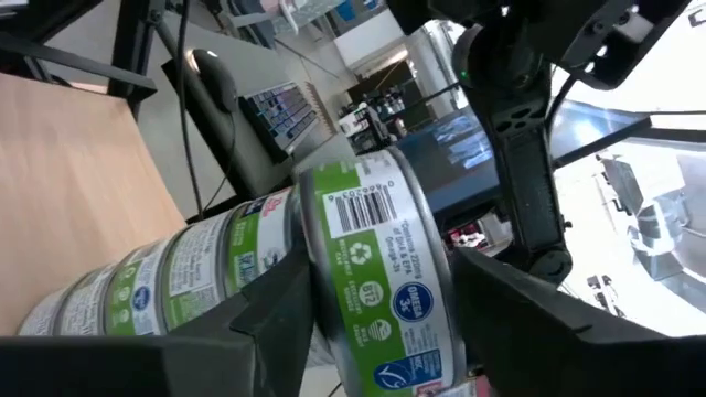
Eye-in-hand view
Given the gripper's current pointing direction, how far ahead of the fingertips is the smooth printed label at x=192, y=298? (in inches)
Roughly 0.8 in ahead of the tips.
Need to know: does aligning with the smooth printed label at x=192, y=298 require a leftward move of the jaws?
yep
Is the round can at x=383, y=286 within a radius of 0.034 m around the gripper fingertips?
yep
